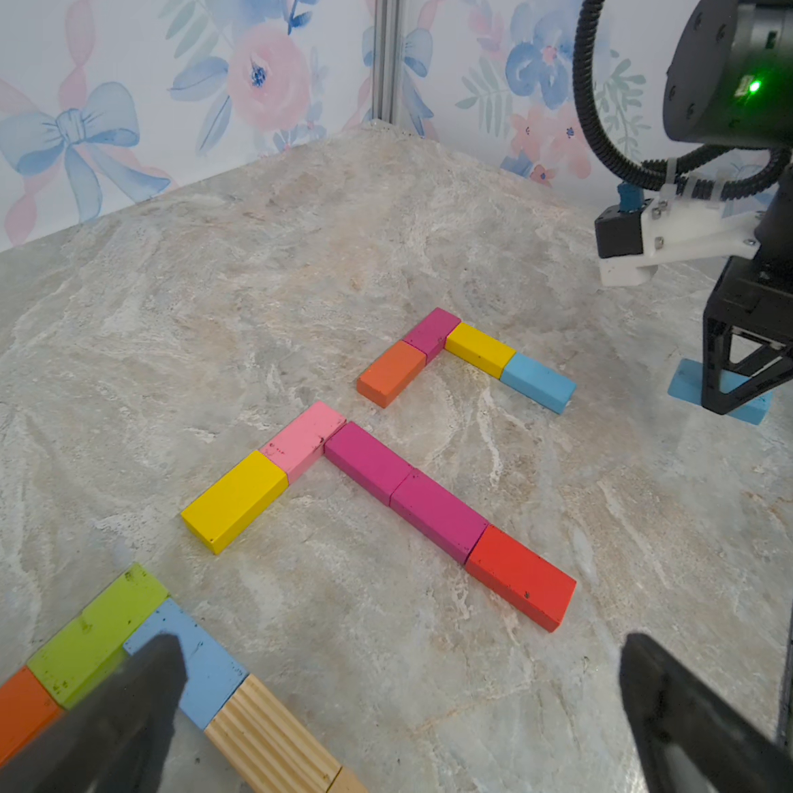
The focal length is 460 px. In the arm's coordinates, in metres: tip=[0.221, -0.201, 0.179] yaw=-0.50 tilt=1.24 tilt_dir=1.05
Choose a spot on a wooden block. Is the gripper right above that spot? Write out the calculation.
Wooden block: pixel (260, 737)
Going straight down, the gripper lands at: (378, 774)
Offset right in the picture: about -0.056 m
Offset up in the picture: about 0.010 m
Picture right, in the arm's axes = (cos(yaw), sin(yaw)) = (cos(-0.50), sin(-0.50)) = (0.878, -0.479)
Picture up, in the arm's axes = (-sin(yaw), cos(yaw)) = (0.479, 0.878)
Move = offset right * picture right + offset up * picture up = -0.056 * (0.878, -0.479) + 0.010 * (0.479, 0.878) = (-0.044, 0.036) m
New position = tip + move = (0.221, -0.201) + (-0.044, 0.036) = (0.177, -0.165) m
Distance to move = sqrt((-0.044)^2 + 0.036^2) = 0.057 m
Lined up (within 0.02 m)? 0.057 >= 0.02, so no
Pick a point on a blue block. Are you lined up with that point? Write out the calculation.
Blue block: pixel (215, 675)
Going straight down, the gripper lands at: (378, 774)
Offset right in the picture: about -0.082 m
Offset up in the picture: about 0.034 m
Picture right, in the arm's axes = (cos(yaw), sin(yaw)) = (cos(-0.50), sin(-0.50)) = (0.878, -0.479)
Picture up, in the arm's axes = (-sin(yaw), cos(yaw)) = (0.479, 0.878)
Move = offset right * picture right + offset up * picture up = -0.082 * (0.878, -0.479) + 0.034 * (0.479, 0.878) = (-0.056, 0.069) m
New position = tip + move = (0.221, -0.201) + (-0.056, 0.069) = (0.165, -0.132) m
Distance to move = sqrt((-0.056)^2 + 0.069^2) = 0.089 m
Lined up (within 0.02 m)? 0.089 >= 0.02, so no
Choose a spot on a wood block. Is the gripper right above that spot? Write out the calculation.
Wood block: pixel (515, 573)
Going straight down, the gripper lands at: (378, 774)
Offset right in the picture: about 0.078 m
Offset up in the picture: about 0.088 m
Picture right, in the arm's axes = (cos(yaw), sin(yaw)) = (cos(-0.50), sin(-0.50)) = (0.878, -0.479)
Picture up, in the arm's axes = (-sin(yaw), cos(yaw)) = (0.479, 0.878)
Move = offset right * picture right + offset up * picture up = 0.078 * (0.878, -0.479) + 0.088 * (0.479, 0.878) = (0.111, 0.040) m
New position = tip + move = (0.221, -0.201) + (0.111, 0.040) = (0.332, -0.161) m
Distance to move = sqrt(0.111^2 + 0.040^2) = 0.118 m
Lined up (within 0.02 m)? 0.118 >= 0.02, so no
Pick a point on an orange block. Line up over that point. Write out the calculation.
Orange block: pixel (20, 709)
Going straight down, the gripper lands at: (378, 774)
Offset right in the picture: about -0.168 m
Offset up in the picture: about 0.019 m
Picture right, in the arm's axes = (cos(yaw), sin(yaw)) = (cos(-0.50), sin(-0.50)) = (0.878, -0.479)
Picture up, in the arm's axes = (-sin(yaw), cos(yaw)) = (0.479, 0.878)
Move = offset right * picture right + offset up * picture up = -0.168 * (0.878, -0.479) + 0.019 * (0.479, 0.878) = (-0.138, 0.097) m
New position = tip + move = (0.221, -0.201) + (-0.138, 0.097) = (0.083, -0.104) m
Distance to move = sqrt((-0.138)^2 + 0.097^2) = 0.169 m
Already lined up (within 0.02 m)? 0.169 >= 0.02, so no
